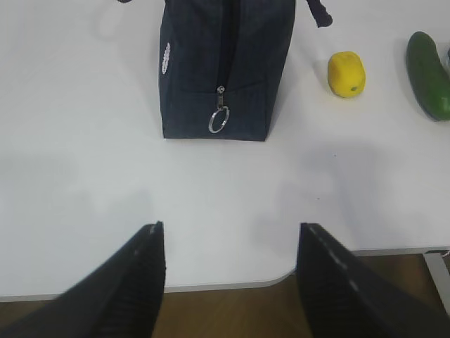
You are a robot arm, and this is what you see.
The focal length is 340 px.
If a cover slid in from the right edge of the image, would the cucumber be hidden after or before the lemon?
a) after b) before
b

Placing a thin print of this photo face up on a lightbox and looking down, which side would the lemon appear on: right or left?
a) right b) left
a

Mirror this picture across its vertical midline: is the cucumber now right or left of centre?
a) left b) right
a

